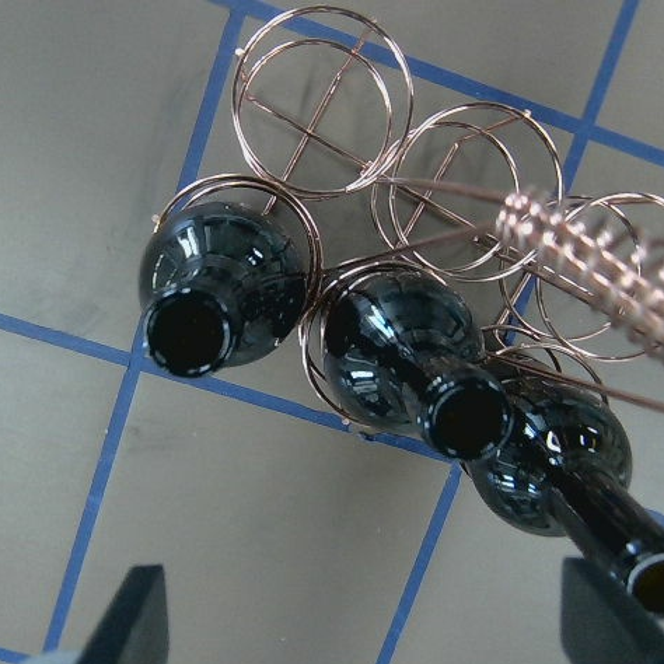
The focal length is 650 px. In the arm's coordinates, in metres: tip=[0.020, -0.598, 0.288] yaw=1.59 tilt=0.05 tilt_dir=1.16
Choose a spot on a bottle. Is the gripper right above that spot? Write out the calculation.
Bottle: pixel (402, 339)
Where the gripper would land: (309, 374)
Gap right in the image ≈ 0.029 m
Gap up in the image ≈ 0.046 m
Image right, in the arm's axes = (cos(yaw), sin(yaw)) = (cos(1.59), sin(1.59)) = (-0.019, 1.000)
Image up, in the arm's axes = (-sin(yaw), cos(yaw)) = (-1.000, -0.019)
Move = gap right × image right + gap up × image up = 0.029 × (-0.019, 1.000) + 0.046 × (-1.000, -0.019) = (-0.047, 0.028) m
New position = tip + move = (0.020, -0.598) + (-0.047, 0.028) = (-0.027, -0.570) m
Length of the move = √((-0.047)² + 0.028²) = 0.055 m
Lined up (within 0.02 m)? 0.055 ≥ 0.02, so no
